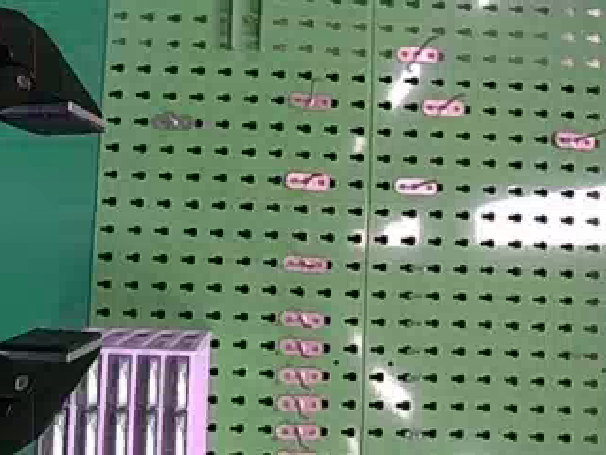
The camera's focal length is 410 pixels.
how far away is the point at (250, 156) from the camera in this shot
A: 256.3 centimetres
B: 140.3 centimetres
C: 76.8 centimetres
C
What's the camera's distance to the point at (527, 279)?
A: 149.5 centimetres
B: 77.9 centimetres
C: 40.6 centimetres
B
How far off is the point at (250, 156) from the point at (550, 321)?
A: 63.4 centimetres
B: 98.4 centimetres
A
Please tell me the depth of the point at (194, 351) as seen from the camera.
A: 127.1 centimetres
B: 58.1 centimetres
B
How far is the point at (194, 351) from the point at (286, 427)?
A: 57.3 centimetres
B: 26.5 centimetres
B
